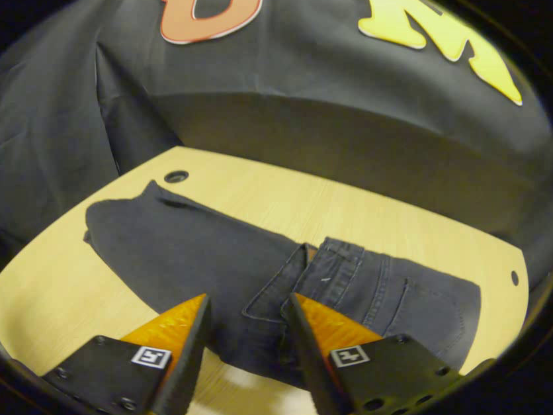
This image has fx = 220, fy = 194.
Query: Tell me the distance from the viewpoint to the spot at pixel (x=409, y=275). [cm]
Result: 23.3
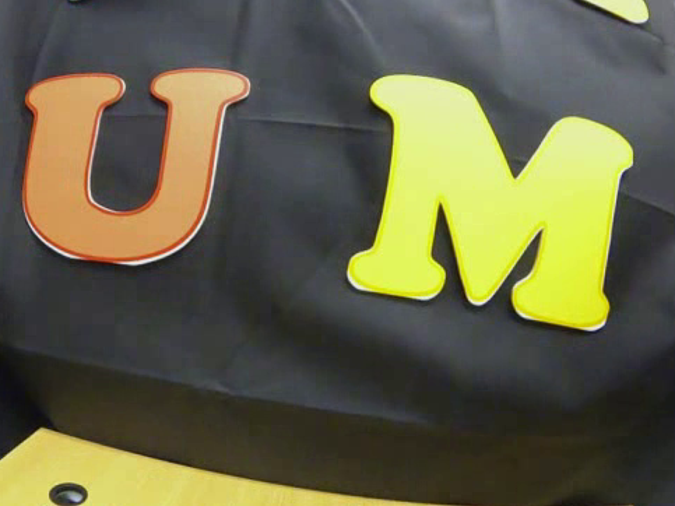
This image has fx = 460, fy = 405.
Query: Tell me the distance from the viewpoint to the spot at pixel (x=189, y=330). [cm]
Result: 51.2
